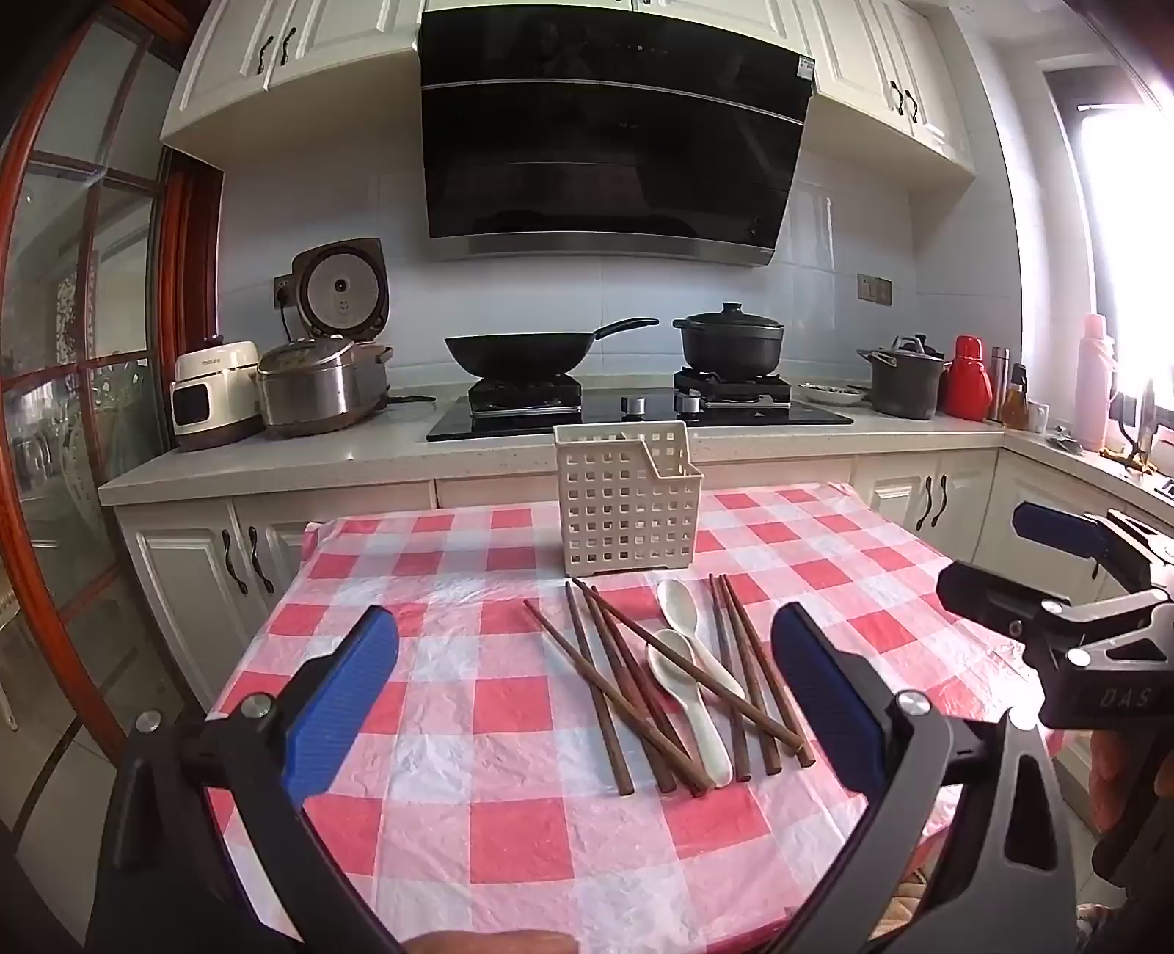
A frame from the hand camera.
Which side of the rice cooker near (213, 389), right or left from the camera's view, is nearer to the red flask for a hand to reach in? -> Right.
Someone told to hand over the left one of the red flask and the rice cooker, as seen in this photo, gives the red flask. Was that wrong? -> Yes.
